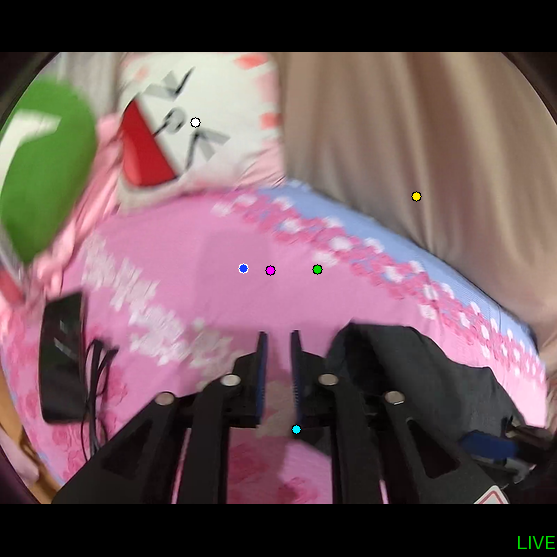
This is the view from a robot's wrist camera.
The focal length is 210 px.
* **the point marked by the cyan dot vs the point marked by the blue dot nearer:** The point marked by the cyan dot
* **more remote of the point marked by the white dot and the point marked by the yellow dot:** The point marked by the yellow dot
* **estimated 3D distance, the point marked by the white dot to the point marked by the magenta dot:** 28.1 cm
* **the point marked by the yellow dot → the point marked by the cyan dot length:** 42.7 cm
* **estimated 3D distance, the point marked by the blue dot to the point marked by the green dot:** 10.3 cm
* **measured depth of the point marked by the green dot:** 30.0 cm
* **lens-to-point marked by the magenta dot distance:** 27.9 cm
